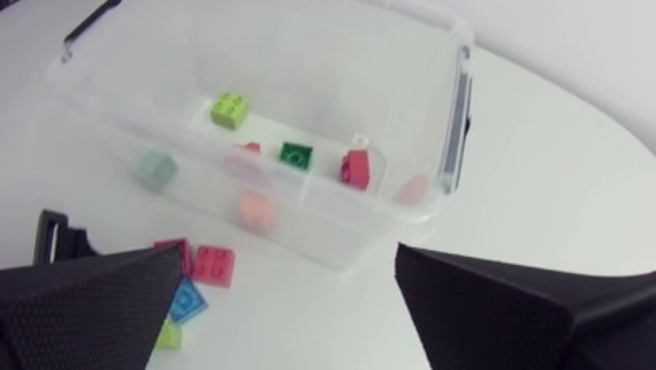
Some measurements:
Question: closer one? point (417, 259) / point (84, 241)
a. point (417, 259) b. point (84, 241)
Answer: a

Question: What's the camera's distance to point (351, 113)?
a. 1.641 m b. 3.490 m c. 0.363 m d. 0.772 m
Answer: c

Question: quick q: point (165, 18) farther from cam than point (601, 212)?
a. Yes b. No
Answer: b

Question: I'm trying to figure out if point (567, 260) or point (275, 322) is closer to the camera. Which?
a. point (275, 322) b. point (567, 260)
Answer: a

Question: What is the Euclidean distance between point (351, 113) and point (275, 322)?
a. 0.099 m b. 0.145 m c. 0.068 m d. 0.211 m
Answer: d

